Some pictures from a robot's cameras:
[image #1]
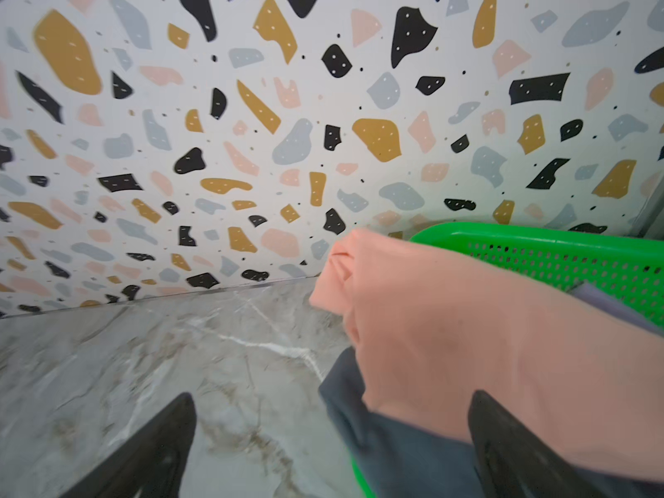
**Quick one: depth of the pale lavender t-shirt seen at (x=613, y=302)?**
261 millimeters

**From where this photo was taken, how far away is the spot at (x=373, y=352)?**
183 millimeters

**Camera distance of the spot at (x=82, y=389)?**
407 millimeters

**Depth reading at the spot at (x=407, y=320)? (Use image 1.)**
185 millimeters

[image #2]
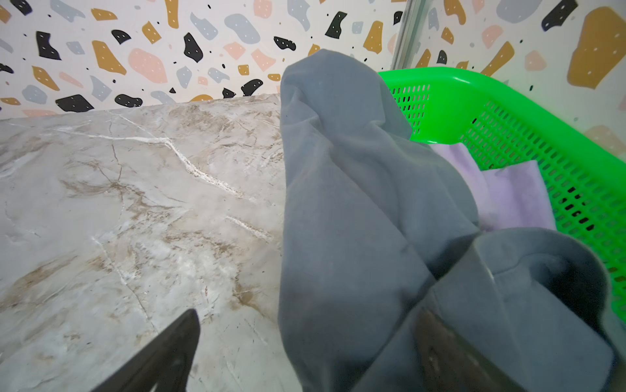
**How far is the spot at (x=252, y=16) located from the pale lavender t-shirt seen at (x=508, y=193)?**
449 millimeters

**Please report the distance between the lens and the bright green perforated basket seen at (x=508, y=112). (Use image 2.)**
258 millimeters

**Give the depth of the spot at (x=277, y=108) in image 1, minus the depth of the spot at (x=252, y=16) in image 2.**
-83 millimeters

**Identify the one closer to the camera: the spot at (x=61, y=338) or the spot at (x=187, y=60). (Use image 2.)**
the spot at (x=61, y=338)

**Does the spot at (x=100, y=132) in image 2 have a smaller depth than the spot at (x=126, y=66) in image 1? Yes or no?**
no

